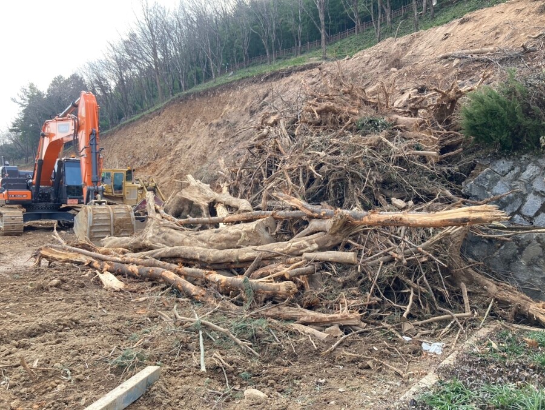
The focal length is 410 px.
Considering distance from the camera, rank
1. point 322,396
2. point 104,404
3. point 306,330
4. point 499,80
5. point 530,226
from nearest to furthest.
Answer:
1. point 104,404
2. point 322,396
3. point 306,330
4. point 530,226
5. point 499,80

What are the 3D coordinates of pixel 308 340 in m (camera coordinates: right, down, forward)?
(0.37, 1.38, 4.20)

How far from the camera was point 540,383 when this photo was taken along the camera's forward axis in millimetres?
3201

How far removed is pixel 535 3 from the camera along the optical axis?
1207 centimetres

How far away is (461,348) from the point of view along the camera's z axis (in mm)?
4008

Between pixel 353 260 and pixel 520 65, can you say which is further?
pixel 520 65

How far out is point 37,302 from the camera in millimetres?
5172

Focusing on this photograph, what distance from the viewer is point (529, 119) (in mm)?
6129

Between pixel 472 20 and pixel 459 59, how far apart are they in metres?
4.09

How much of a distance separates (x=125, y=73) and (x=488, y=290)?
45.3 meters

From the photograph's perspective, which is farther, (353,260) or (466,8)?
(466,8)

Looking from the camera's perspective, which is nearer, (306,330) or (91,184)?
(306,330)

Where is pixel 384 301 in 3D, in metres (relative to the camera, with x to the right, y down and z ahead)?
(1.38, 1.18, 5.07)

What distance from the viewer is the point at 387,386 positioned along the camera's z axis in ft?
11.6

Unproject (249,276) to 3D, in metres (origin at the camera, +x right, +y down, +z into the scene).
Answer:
(-0.30, 0.94, 5.37)

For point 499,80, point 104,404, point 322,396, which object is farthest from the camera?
point 499,80

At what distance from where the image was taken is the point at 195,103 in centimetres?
2627

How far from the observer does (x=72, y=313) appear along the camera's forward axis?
15.3ft

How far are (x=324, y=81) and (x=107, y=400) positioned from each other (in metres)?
8.00

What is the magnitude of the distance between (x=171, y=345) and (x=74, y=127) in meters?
8.59

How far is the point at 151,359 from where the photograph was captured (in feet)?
12.0

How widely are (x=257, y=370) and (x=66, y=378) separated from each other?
62.0 inches

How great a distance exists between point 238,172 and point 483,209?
579 cm
